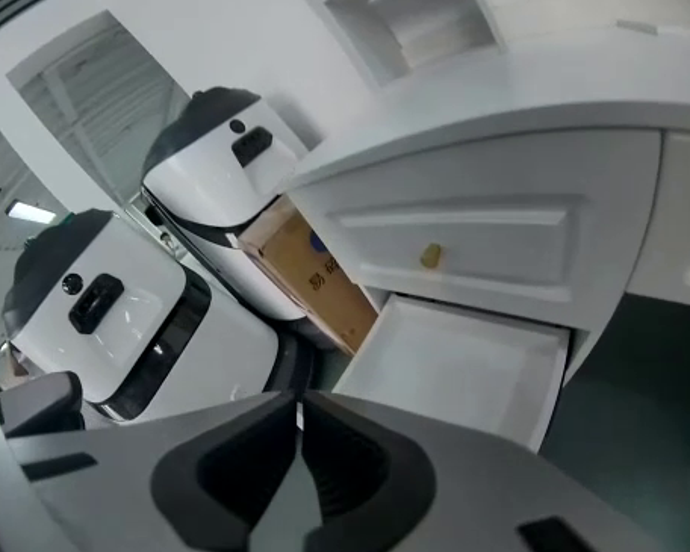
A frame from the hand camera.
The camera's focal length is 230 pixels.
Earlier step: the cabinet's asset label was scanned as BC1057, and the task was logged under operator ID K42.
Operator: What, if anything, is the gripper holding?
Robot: The gripper is not holding anything.
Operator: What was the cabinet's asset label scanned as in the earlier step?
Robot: The cabinet's asset label was scanned as BC1057.
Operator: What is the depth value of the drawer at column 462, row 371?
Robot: 0.364 m
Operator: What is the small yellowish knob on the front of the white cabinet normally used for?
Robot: Pulling a drawer open
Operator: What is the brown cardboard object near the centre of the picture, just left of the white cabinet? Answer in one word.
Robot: Box
